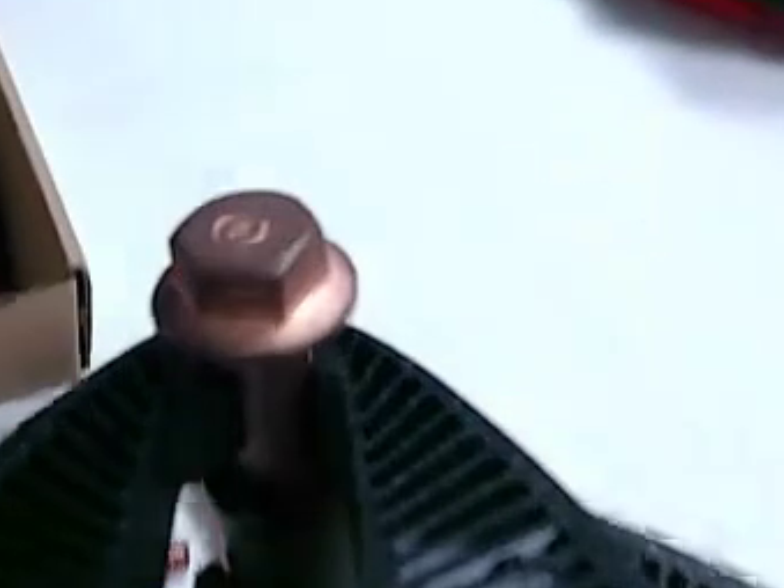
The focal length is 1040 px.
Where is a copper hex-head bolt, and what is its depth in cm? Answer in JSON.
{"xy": [253, 290], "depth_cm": 11.7}
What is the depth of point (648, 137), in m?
0.398
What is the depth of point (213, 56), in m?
0.408
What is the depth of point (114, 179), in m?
0.358
